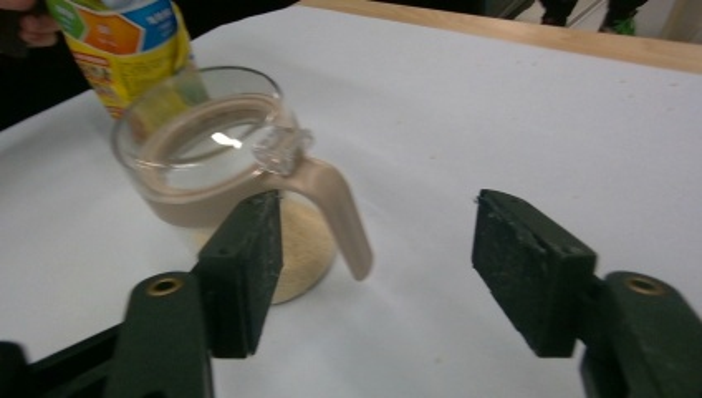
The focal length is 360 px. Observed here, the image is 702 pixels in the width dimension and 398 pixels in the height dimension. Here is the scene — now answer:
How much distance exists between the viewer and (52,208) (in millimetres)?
322

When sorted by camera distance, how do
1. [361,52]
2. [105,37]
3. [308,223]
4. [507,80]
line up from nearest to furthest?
[308,223] < [105,37] < [507,80] < [361,52]

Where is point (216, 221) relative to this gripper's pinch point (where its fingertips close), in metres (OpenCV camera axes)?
(-0.065, 0.001, 0.037)

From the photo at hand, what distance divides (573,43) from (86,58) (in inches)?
16.65

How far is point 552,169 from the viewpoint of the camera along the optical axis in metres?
0.234

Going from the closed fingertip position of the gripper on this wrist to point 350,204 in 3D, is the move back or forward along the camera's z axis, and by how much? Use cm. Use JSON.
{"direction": "forward", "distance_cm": 3.6}

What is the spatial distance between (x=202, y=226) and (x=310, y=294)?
0.082 metres

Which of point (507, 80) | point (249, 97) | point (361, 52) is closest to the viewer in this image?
point (249, 97)

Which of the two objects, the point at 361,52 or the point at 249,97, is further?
the point at 361,52

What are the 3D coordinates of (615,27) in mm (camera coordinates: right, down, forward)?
(1160, -753, 1557)

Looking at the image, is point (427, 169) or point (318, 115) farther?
point (318, 115)

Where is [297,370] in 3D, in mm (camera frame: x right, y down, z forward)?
(-26, 86, 180)

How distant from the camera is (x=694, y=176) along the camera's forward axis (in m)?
0.208

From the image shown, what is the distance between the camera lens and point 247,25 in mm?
568

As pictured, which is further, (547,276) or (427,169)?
(427,169)

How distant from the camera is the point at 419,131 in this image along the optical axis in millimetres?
290

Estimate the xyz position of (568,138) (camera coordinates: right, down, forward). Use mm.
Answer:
(154, -43, 250)

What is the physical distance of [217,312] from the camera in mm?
72

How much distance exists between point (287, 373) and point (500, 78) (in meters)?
0.291

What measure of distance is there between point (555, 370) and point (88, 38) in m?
0.353

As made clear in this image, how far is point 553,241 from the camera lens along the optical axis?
0.236ft

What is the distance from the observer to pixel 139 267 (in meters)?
0.250

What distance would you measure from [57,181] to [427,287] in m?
0.370

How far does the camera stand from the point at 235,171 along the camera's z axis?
147 mm

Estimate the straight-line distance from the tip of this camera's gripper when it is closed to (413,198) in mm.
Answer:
135

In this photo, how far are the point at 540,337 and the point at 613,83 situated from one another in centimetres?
29.5

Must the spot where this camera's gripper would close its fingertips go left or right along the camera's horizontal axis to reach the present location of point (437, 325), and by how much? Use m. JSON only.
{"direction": "right", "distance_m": 0.036}
